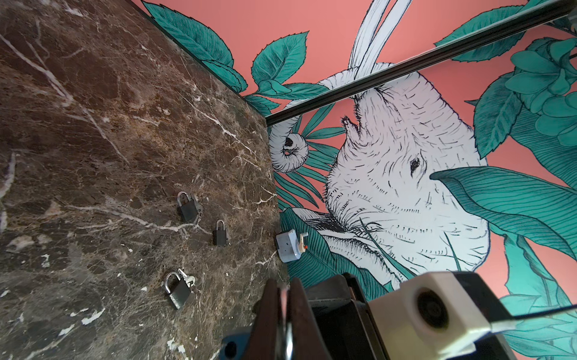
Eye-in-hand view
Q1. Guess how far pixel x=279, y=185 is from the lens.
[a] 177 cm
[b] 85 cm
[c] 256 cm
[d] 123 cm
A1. [b] 85 cm

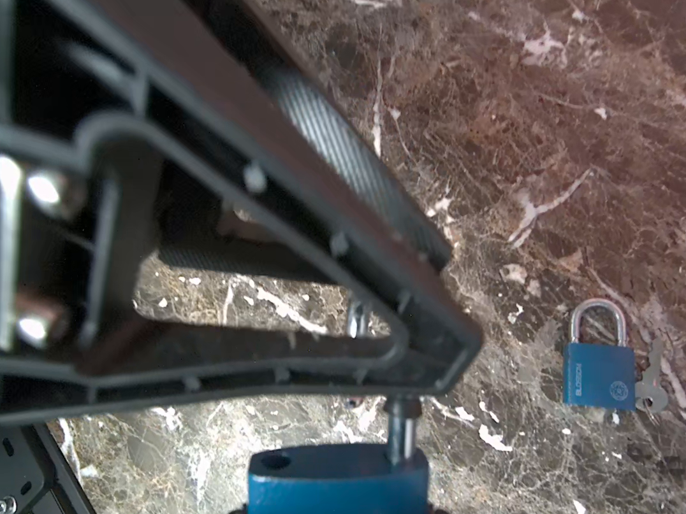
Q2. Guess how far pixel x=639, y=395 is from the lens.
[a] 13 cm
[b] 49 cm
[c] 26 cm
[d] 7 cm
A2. [c] 26 cm

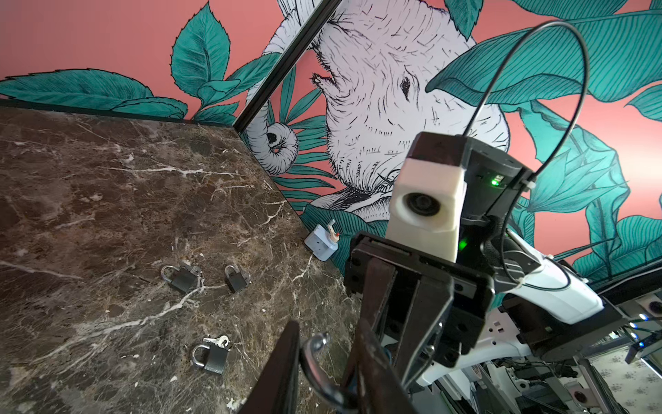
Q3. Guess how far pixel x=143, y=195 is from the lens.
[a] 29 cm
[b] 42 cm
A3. [b] 42 cm

